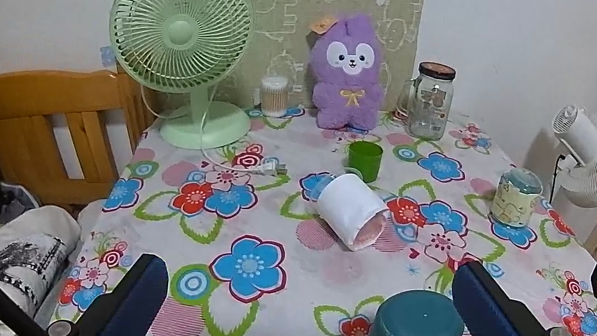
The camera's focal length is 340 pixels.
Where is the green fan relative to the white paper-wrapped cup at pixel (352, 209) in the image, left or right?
left

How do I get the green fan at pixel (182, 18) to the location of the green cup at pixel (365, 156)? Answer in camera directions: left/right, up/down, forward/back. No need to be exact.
right by 25 centimetres / down by 19 centimetres / forward by 7 centimetres

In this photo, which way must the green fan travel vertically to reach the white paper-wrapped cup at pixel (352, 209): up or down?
down

